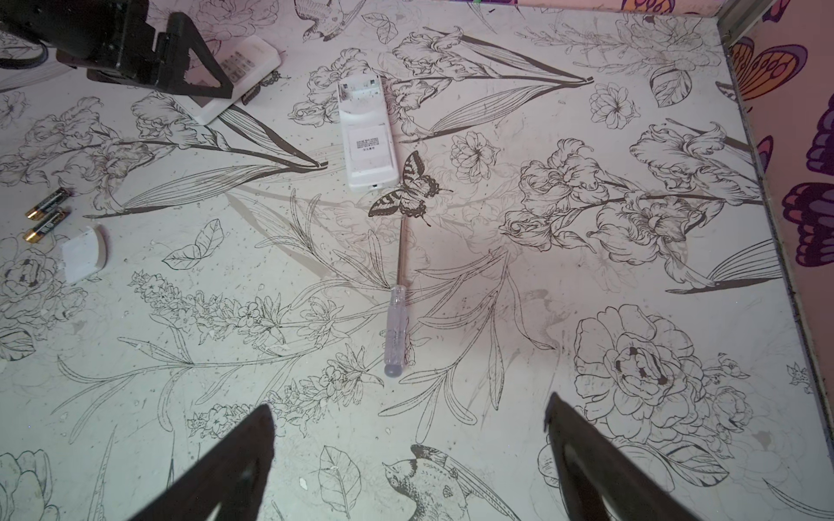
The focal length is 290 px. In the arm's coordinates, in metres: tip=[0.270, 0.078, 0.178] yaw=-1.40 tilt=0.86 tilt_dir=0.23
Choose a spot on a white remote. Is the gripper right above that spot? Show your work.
White remote: pixel (363, 113)
Going straight down, the gripper lands at: (419, 397)
Gap right in the image ≈ -0.058 m
Gap up in the image ≈ 0.277 m
Image right, in the arm's axes = (cos(yaw), sin(yaw)) = (cos(-1.40), sin(-1.40)) = (0.170, -0.985)
Image up, in the arm's axes = (-sin(yaw), cos(yaw)) = (0.985, 0.170)
Move = gap right × image right + gap up × image up = -0.058 × (0.170, -0.985) + 0.277 × (0.985, 0.170) = (0.263, 0.104) m
Goal = tip + move = (0.270, 0.078) + (0.263, 0.104) = (0.533, 0.182) m
Distance to move = √(0.263² + 0.104²) = 0.283 m
Lined up (within 0.02 m)? 0.283 ≥ 0.02, so no
